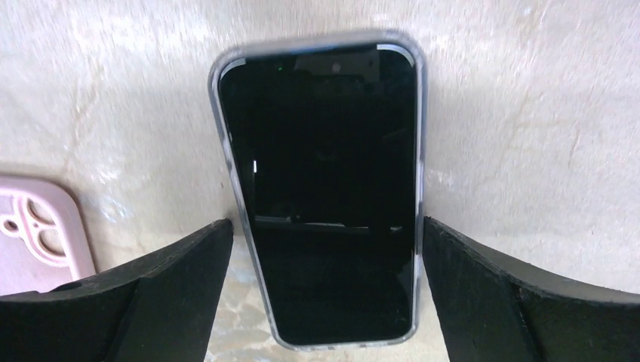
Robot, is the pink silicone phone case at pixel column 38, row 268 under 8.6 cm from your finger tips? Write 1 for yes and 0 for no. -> 0
